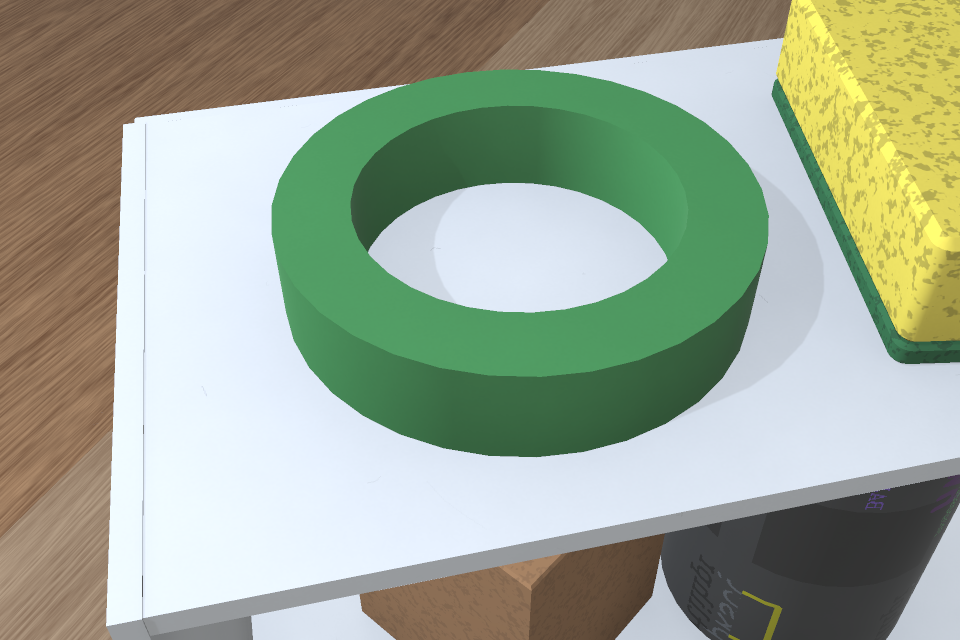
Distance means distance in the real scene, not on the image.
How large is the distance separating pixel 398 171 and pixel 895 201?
0.381 feet

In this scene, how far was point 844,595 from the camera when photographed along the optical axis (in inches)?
12.51

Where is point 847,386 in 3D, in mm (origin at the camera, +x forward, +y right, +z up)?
(226, 80, -14)

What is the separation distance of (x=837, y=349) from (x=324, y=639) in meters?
0.22

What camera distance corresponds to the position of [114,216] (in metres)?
1.54

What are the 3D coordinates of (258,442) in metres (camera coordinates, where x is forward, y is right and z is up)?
(0.216, -0.046, -0.025)

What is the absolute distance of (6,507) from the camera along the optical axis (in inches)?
45.71

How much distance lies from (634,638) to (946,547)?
5.02 inches

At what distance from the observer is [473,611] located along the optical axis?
0.31m

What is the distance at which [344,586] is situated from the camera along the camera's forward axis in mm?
194

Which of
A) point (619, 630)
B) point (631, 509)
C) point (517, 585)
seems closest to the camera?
point (631, 509)

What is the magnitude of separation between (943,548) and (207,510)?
0.30 meters

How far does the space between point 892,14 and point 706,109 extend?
5.6cm

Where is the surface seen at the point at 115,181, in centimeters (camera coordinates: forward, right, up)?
(159.9, -55.9, 21.2)

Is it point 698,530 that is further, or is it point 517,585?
point 698,530

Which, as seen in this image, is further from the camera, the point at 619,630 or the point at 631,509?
the point at 619,630

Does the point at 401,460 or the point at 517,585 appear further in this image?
the point at 517,585

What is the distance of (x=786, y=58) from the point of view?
294mm

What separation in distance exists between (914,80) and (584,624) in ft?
0.61

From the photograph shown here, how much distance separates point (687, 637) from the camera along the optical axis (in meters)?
0.37

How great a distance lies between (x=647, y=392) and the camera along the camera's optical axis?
20.8 cm

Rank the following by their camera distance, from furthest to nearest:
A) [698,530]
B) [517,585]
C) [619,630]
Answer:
1. [619,630]
2. [698,530]
3. [517,585]

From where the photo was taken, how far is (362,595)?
0.37 meters
